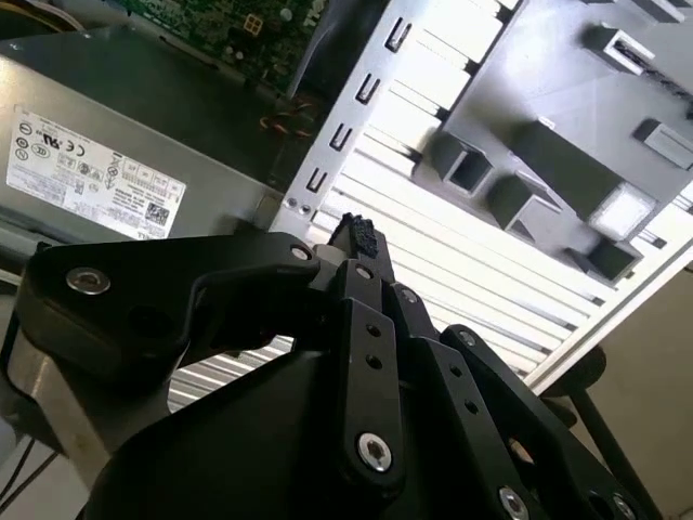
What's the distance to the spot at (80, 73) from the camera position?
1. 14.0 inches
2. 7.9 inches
2
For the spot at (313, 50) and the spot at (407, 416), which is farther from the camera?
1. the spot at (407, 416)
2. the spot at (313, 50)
2
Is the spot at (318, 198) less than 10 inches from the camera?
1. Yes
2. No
1
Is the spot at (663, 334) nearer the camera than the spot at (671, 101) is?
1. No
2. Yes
1
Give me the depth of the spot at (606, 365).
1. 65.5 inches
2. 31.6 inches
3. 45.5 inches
1
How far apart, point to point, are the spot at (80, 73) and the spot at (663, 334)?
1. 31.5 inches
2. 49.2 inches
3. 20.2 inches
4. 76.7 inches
4
